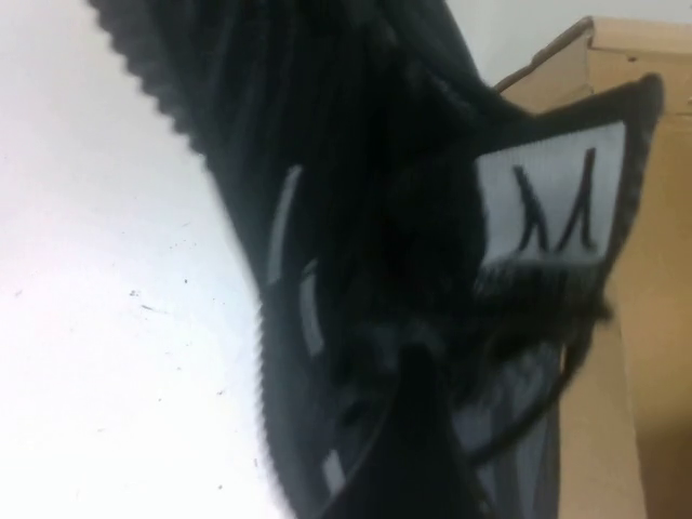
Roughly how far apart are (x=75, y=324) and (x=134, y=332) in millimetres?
35

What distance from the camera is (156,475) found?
38.5cm

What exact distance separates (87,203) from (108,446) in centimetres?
14.7

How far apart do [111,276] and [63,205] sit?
53 millimetres

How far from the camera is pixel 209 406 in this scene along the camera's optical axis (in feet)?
1.298

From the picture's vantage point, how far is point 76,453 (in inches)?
14.96

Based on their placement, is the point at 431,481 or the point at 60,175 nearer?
the point at 431,481

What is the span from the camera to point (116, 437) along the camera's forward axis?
38.5 cm

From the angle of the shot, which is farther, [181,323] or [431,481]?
[181,323]

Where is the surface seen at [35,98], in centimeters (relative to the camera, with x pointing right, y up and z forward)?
(-19.3, 10.9, 41.4)

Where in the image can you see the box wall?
(643, 324)

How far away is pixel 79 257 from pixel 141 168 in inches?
2.64

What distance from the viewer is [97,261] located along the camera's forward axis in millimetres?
403

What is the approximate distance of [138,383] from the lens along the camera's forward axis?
0.393 m

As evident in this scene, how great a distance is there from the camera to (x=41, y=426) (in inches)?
15.02

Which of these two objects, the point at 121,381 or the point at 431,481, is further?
the point at 121,381

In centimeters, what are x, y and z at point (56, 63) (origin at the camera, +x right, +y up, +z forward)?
(-18.1, 13.3, 41.7)

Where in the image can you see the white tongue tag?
(551, 205)

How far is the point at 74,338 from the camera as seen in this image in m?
0.394
